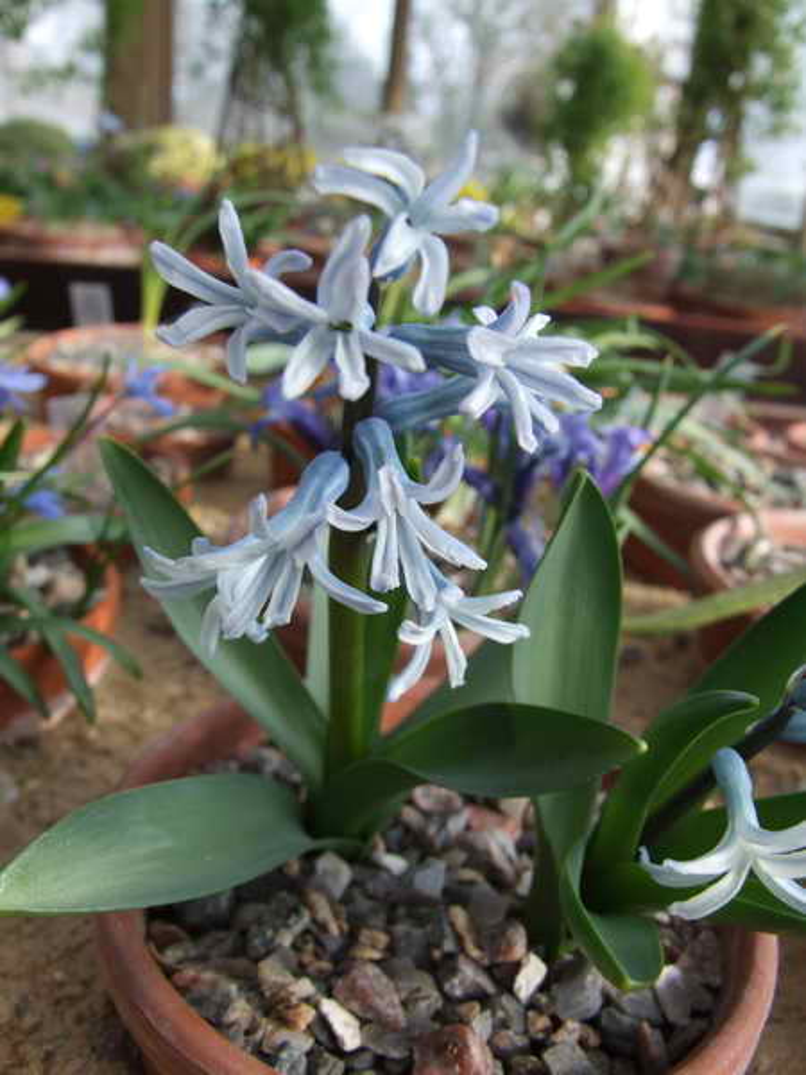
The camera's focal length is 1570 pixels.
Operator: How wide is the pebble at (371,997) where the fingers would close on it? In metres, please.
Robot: 0.009 m
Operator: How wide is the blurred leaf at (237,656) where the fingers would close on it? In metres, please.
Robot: 0.016 m
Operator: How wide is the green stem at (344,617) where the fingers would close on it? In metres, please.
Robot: 0.006 m
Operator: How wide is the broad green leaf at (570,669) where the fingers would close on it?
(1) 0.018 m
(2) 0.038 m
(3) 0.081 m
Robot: (1)
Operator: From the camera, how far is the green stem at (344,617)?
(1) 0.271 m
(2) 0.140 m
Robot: (1)
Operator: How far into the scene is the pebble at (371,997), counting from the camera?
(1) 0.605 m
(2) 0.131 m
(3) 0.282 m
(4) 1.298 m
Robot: (3)
